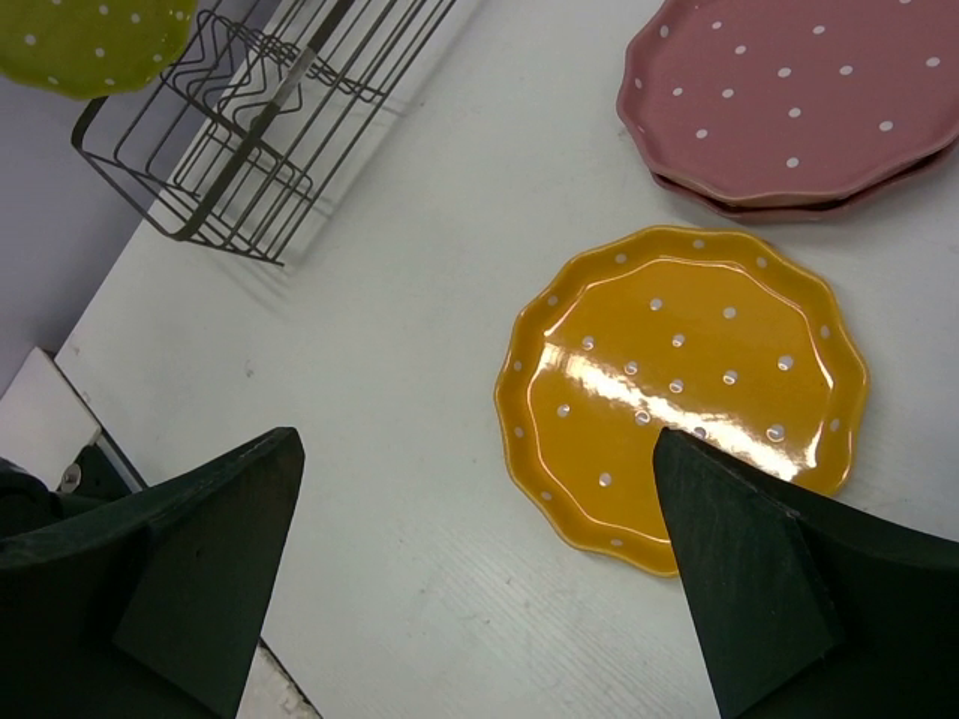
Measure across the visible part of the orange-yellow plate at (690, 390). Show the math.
Physical size ~ 19.6 cm
Edges: (509, 475), (838, 306)
Apparent size = sqrt((838 - 509)**2 + (475 - 306)**2) = 370 px
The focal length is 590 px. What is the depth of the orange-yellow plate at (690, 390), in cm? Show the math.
Depth = focal length * physical size / apparent size = 590 * 19.6 / 370 = 31.3 cm
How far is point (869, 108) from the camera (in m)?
0.314
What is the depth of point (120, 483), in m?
0.529
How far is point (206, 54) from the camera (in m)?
0.657
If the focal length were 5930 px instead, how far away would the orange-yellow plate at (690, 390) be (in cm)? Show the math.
Depth = focal length * physical size / apparent size = 5930 * 19.6 / 370 = 314.1 cm
